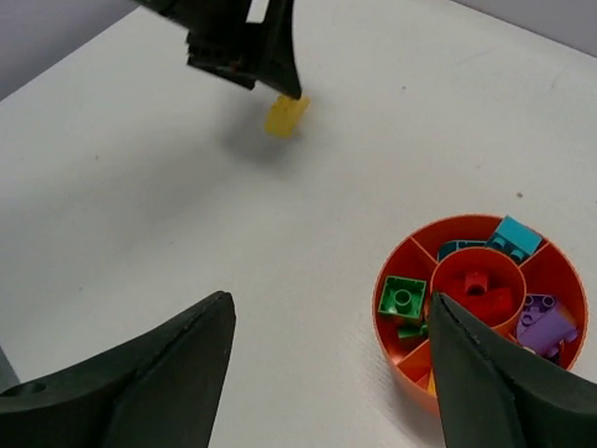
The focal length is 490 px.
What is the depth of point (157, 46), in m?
0.743
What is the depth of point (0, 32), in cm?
73.1
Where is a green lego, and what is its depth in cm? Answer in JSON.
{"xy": [404, 293], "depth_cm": 37.2}
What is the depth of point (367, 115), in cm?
58.9
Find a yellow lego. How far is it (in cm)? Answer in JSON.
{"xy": [286, 112], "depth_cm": 58.5}
